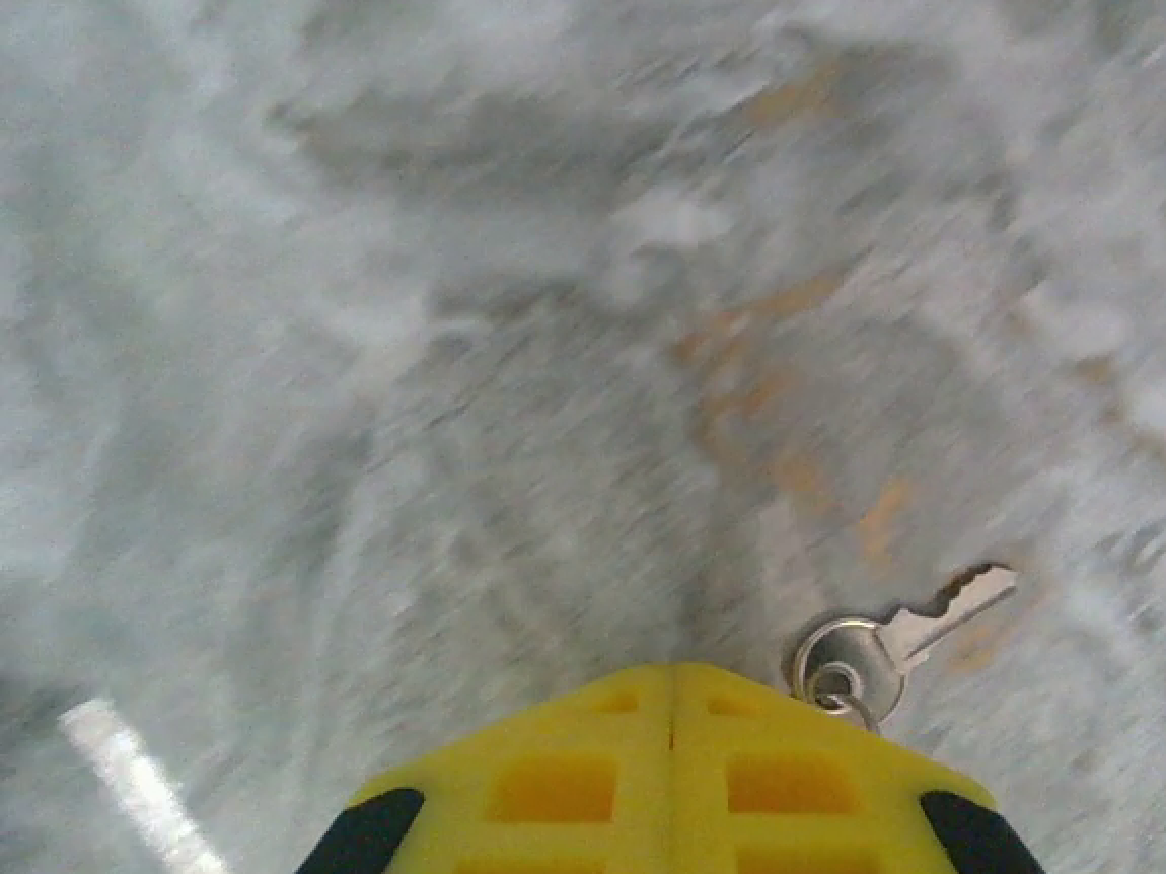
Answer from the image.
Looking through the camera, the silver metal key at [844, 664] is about 0.098m away.
